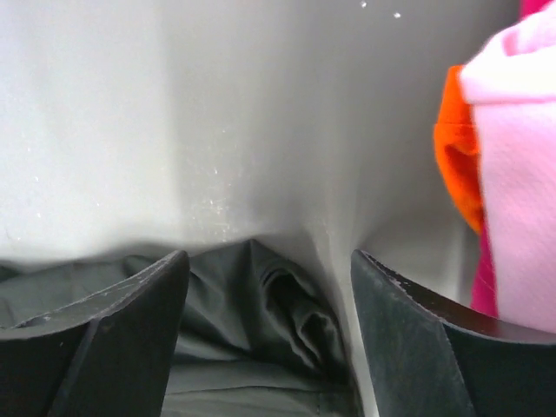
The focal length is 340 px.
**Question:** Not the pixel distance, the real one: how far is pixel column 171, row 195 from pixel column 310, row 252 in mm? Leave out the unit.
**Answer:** 79

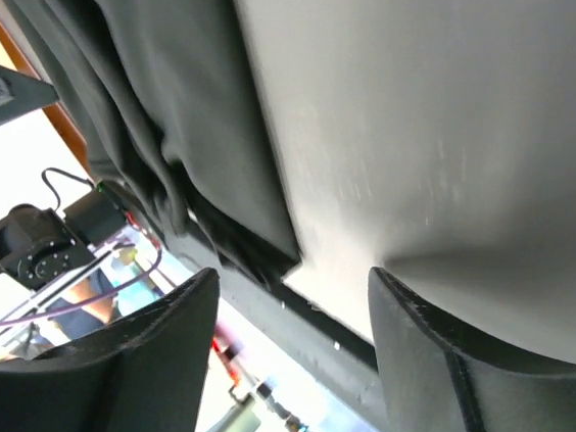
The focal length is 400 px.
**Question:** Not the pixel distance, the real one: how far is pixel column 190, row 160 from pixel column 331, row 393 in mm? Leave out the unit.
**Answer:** 263

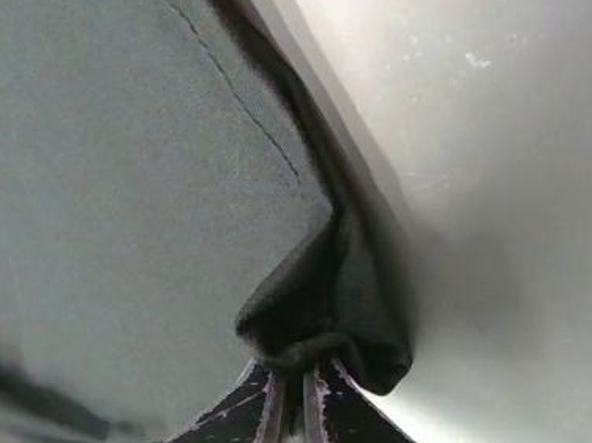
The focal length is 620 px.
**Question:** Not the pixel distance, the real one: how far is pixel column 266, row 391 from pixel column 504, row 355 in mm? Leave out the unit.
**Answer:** 45

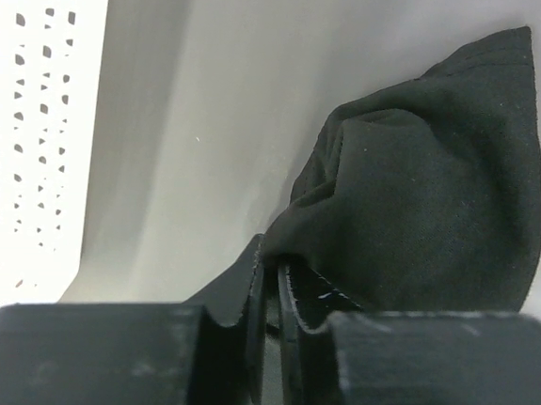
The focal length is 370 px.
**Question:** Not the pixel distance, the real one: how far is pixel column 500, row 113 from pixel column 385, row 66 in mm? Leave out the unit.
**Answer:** 43

